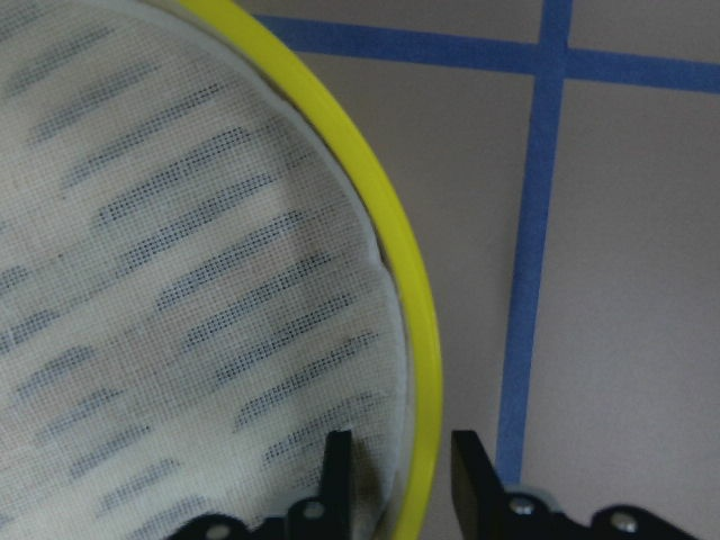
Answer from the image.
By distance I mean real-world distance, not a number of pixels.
The Euclidean distance from pixel column 158, row 380 to pixel column 564, row 236 measures 14 cm.
The distance from the camera to pixel column 428, row 223 is 17 cm.
The camera's distance to pixel column 349, row 144 comes out to 13 cm.
Relative to the camera, pixel column 158, row 380 sits at a depth of 16 cm.
The Euclidean distance from pixel column 428, row 223 to pixel column 185, row 179 measures 8 cm.
The range from the camera to pixel column 285, row 369 is 16 cm.
Out of pixel column 564, row 236 and pixel column 105, row 332, the one further from the camera is pixel column 564, row 236.
Going straight from pixel column 105, row 332 to pixel column 285, row 369 covers 5 cm.
